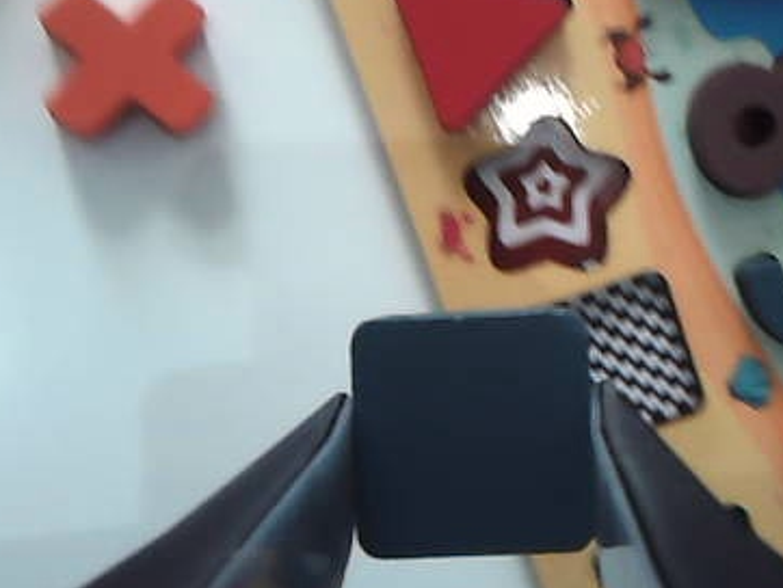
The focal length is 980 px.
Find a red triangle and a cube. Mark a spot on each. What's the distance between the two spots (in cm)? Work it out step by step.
Red triangle: at (470, 37), depth ≈ 19.1 cm
Cube: at (472, 433), depth ≈ 12.6 cm
Difference across the image ≈ 6.5 cm
Depth difference = 19.1 - 12.6 = 6.5 cm
Straight-line distance = √(difference across the image² + depth difference²) = √(6.5² + 6.5²) = 9.2 cm
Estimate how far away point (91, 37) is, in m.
0.178
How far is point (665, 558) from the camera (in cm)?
7.7
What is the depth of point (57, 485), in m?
0.187
